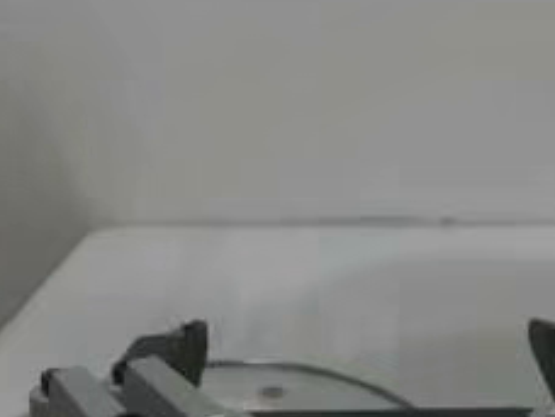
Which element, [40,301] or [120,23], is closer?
[40,301]

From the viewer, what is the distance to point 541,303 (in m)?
0.566

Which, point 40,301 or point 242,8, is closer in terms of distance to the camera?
point 40,301

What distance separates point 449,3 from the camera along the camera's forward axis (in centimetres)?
64.0

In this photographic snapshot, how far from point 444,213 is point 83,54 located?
0.345 metres

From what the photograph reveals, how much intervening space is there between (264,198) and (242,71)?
11.7 cm

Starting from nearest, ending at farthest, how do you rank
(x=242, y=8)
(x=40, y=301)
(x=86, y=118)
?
(x=40, y=301) → (x=242, y=8) → (x=86, y=118)

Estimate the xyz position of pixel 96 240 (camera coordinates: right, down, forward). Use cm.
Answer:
(-15.9, 2.6, 72.2)

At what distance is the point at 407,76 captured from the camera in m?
0.668

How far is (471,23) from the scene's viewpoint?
64.4 cm

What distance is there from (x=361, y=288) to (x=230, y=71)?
0.222 meters

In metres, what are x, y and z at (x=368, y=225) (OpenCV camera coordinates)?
(0.082, 0.014, 0.716)

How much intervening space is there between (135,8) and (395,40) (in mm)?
222

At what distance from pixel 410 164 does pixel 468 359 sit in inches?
9.18

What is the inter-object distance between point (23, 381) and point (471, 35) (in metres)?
0.425

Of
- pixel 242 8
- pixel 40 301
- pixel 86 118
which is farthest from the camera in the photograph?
pixel 86 118

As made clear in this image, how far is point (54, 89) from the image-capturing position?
71.3cm

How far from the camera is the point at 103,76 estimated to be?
2.308ft

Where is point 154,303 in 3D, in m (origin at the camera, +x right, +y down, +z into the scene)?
(-0.089, 0.068, 0.602)

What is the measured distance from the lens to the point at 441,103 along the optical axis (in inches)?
26.47

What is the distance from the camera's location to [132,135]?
2.365ft

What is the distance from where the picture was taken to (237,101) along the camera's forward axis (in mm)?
696
